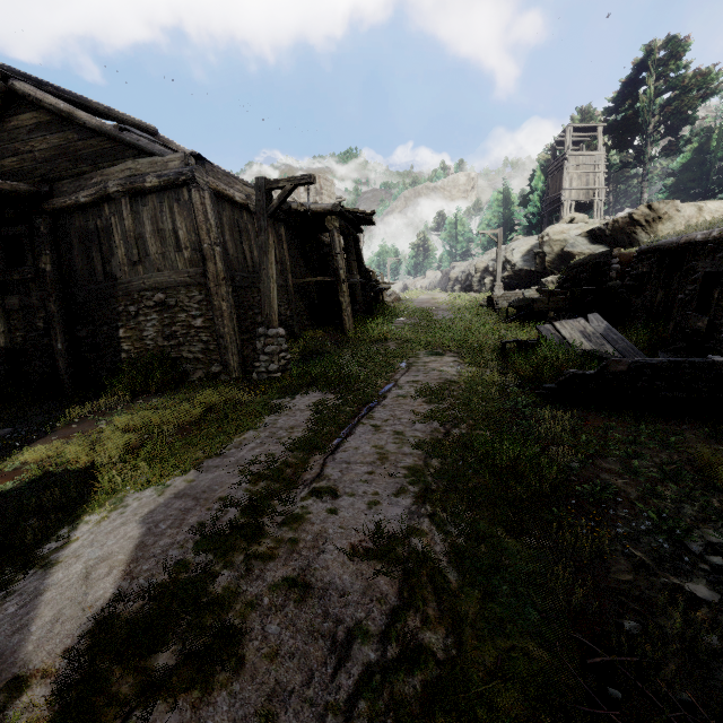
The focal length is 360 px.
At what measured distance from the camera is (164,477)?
4438mm

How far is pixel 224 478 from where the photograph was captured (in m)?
4.40

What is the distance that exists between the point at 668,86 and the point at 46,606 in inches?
1836

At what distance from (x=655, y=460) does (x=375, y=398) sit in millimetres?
4118

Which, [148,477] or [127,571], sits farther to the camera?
[148,477]

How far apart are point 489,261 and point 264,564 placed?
34.8 m

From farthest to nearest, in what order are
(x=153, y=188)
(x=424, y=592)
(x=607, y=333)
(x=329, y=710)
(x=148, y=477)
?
(x=153, y=188) → (x=607, y=333) → (x=148, y=477) → (x=424, y=592) → (x=329, y=710)

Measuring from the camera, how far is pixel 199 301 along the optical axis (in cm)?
941

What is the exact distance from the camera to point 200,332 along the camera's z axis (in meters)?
9.47

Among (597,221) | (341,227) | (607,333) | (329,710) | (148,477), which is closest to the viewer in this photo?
(329,710)

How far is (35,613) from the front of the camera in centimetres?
269

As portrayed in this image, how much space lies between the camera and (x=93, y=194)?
31.1 ft

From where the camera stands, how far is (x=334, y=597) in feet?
8.85

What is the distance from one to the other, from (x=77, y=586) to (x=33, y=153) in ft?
39.8

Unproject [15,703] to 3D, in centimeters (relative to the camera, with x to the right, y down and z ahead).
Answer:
(-204, 202, 213)

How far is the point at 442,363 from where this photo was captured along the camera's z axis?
9.05 metres

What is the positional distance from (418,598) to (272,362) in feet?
22.8

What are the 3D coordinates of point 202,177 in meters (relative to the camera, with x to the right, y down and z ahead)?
(-4.05, -4.68, 9.22)

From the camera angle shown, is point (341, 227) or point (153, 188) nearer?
point (153, 188)

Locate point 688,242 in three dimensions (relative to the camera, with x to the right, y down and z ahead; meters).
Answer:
(7.76, -2.83, 8.58)

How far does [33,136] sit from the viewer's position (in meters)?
9.69

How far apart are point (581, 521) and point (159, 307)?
1016 centimetres

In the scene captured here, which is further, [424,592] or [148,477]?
[148,477]
